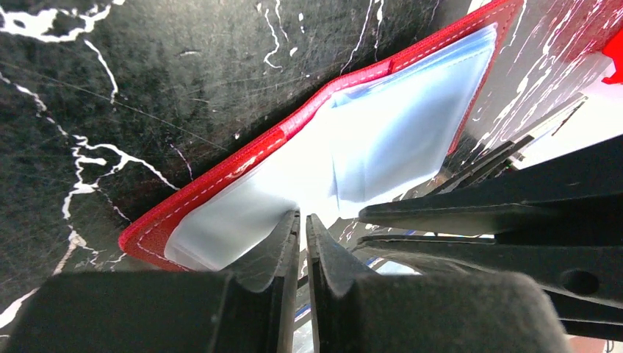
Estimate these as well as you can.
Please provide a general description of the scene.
Black gripper jaws reach in from the bottom and right of the view towards a red-edged, wallet-like item with a pale interior. A dark, marble-patterned surface with white veins fills the upper left, while the area to the right is cluttered and indistinct.
what is distance between the point at (241, 86) and the point near (404, 125)
Tell me briefly.
Roughly 0.077 m.
Tell me the distance from the camera to the point at (604, 193). Tell me briefly.
0.104 m from the camera.
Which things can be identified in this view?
The view contains black gripper jaws, a wallet-like item with stitched edging, and a dark surface with white veins.
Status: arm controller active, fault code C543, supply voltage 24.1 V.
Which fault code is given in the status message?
The fault code given is C543.
How far into the scene is the point near (404, 125), counting from the camera? Tell me briefly.
Looks like 0.134 m.
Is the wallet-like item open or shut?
It is open.
